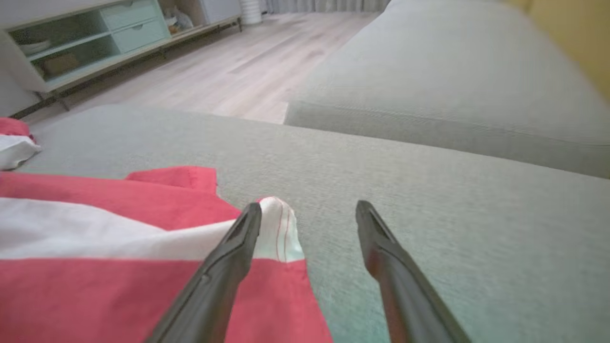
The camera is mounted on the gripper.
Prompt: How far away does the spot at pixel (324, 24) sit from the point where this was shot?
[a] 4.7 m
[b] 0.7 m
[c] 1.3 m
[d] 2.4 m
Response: [d] 2.4 m

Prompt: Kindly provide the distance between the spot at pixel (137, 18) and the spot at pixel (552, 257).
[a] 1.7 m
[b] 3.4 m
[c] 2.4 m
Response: [c] 2.4 m

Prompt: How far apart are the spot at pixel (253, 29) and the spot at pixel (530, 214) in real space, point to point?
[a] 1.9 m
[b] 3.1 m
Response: [b] 3.1 m

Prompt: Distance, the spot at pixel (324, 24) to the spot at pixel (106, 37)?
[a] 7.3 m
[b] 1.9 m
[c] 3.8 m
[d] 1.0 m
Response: [b] 1.9 m

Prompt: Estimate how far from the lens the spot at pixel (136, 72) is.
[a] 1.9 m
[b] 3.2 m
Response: [a] 1.9 m

